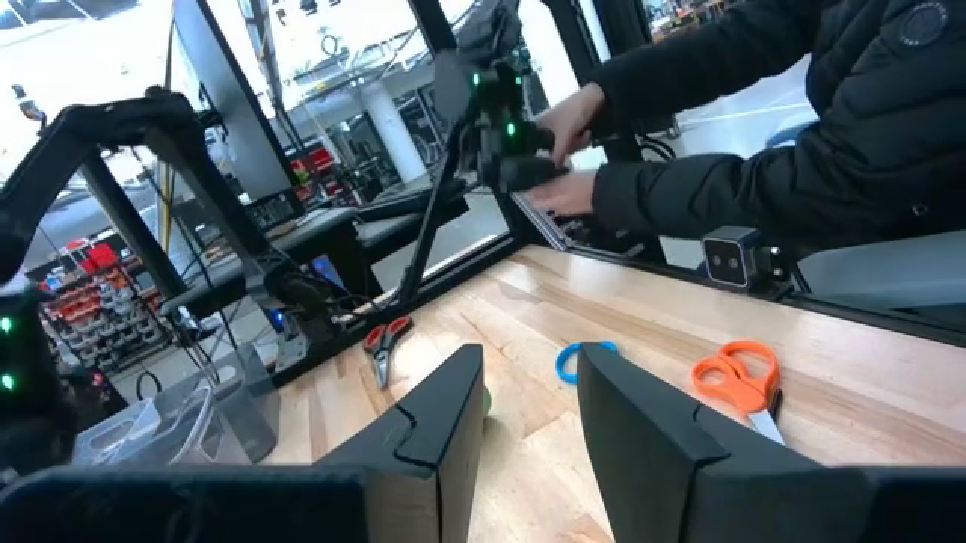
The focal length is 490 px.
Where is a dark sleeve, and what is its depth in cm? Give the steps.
Location: (705, 62)
Edges: (699, 29), (726, 93)
Apparent span = sqrt((726 - 699)**2 + (93 - 29)**2) = 69 px
Actual span ~ 7.1 cm
Depth = focal length * actual span / apparent span = 490 * 7.1 / 69 = 50.4 cm
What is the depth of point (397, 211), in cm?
120.5
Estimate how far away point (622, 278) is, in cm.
54.7
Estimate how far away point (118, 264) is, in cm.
416.9
